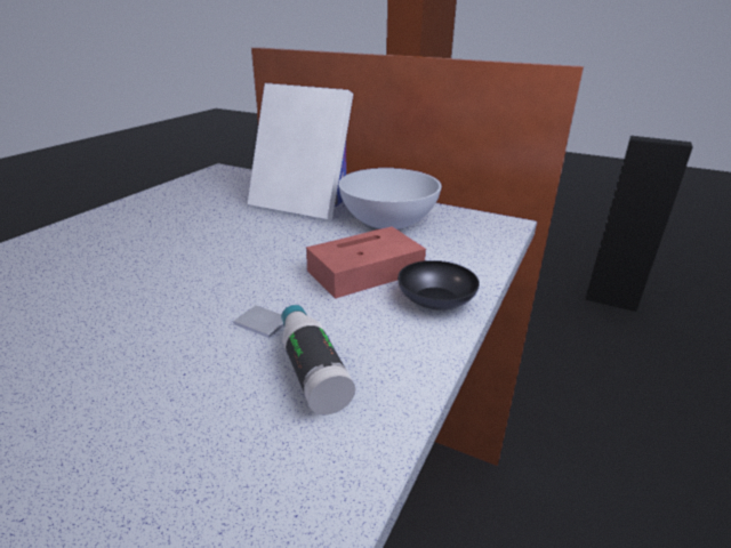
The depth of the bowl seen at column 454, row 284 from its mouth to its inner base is 1.2 inches.
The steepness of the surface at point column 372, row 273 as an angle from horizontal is 90°.
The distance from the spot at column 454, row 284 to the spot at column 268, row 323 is 10.3 inches.
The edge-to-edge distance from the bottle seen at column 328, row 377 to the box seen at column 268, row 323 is 0.5 inches.
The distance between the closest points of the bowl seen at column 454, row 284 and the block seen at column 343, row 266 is 0.7 inches.
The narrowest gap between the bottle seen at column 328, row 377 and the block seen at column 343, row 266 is 3.0 inches.
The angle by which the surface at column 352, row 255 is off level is 1°.
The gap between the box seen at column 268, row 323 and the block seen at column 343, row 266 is 3.0 inches.
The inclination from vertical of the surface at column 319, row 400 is 0°.
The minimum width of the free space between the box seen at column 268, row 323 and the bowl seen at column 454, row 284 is 5.8 inches.
